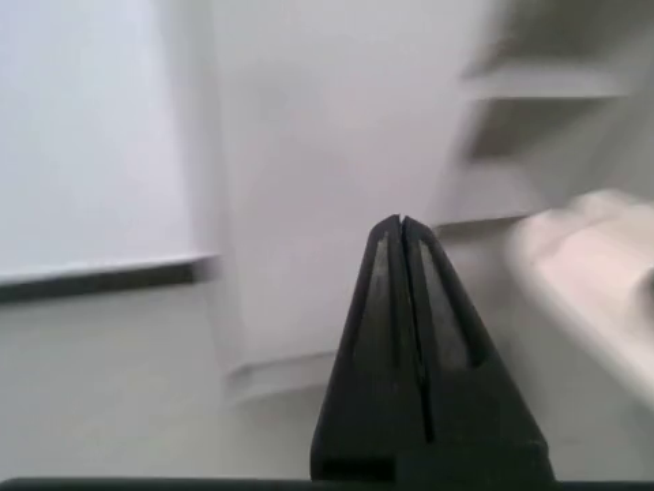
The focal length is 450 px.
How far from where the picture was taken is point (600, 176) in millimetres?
610

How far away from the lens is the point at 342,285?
0.593 metres

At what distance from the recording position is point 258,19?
349mm

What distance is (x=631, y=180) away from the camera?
588 millimetres

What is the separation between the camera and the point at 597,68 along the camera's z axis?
0.500m

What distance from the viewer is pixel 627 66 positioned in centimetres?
51.3

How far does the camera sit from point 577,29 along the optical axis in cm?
45.0

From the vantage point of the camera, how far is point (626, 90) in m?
0.526
